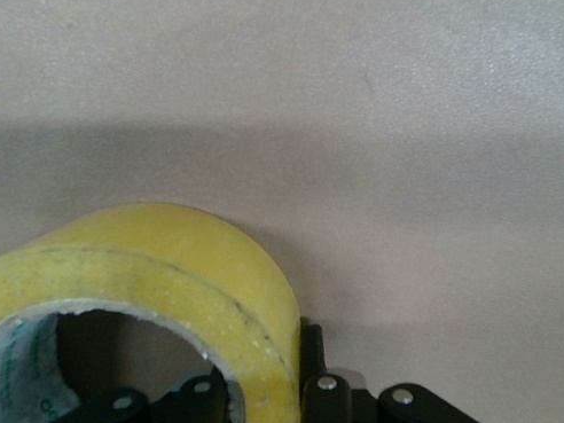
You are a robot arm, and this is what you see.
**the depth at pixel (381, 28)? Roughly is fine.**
~5 inches

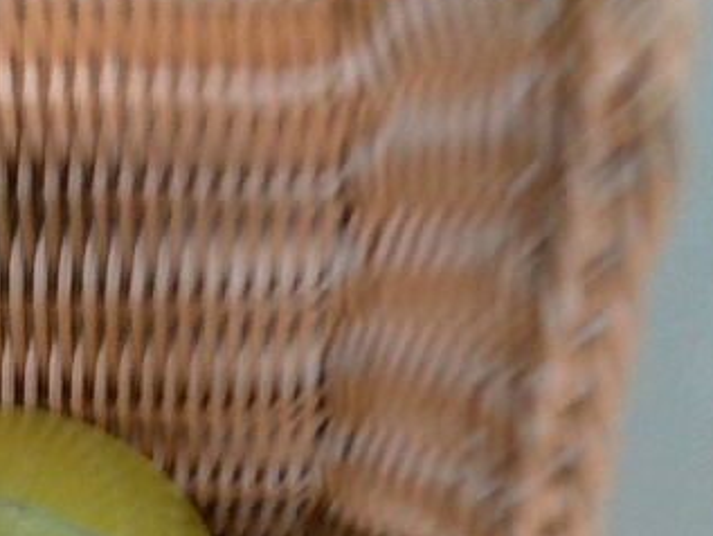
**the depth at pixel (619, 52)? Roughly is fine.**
~5 inches

